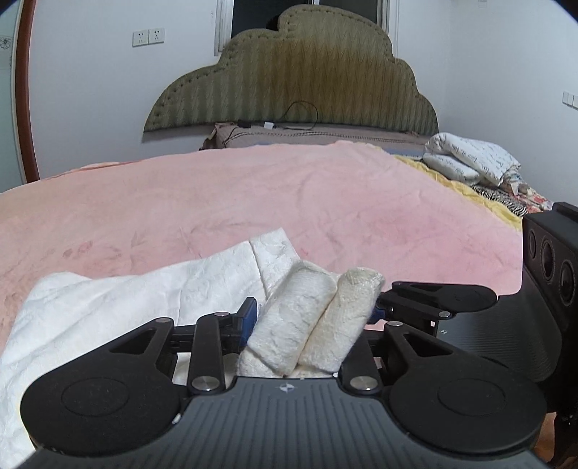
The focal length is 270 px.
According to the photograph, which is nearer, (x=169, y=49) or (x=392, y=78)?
(x=169, y=49)

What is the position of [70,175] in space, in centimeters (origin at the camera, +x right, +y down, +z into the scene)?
(-52.7, -16.6, 48.3)

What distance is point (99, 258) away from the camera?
27.4cm

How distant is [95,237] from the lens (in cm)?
30.8

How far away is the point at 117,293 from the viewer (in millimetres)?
200

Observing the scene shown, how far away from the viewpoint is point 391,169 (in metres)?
0.65

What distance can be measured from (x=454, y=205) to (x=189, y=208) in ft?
1.70

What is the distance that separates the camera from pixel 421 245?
34.1 cm

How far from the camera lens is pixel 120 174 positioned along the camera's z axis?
1.638ft

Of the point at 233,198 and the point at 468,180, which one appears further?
the point at 468,180

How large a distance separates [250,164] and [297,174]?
114mm

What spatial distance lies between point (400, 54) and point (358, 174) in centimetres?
165.1

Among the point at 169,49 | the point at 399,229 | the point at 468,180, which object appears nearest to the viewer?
the point at 399,229

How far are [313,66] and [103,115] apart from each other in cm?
123.7

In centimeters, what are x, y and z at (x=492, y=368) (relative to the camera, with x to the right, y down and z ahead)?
(6.1, 3.7, 5.4)

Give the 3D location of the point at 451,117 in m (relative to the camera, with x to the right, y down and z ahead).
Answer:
(1.435, -1.088, 1.795)

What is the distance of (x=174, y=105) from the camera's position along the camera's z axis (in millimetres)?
1196

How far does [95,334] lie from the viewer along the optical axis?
16.4cm

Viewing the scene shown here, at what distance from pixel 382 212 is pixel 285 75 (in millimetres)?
1298

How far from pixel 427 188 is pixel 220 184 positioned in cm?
45.9

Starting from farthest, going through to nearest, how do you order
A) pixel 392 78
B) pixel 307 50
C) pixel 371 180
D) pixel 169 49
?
pixel 392 78, pixel 307 50, pixel 169 49, pixel 371 180

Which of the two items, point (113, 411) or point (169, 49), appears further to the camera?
point (169, 49)

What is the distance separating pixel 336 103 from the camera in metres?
1.53
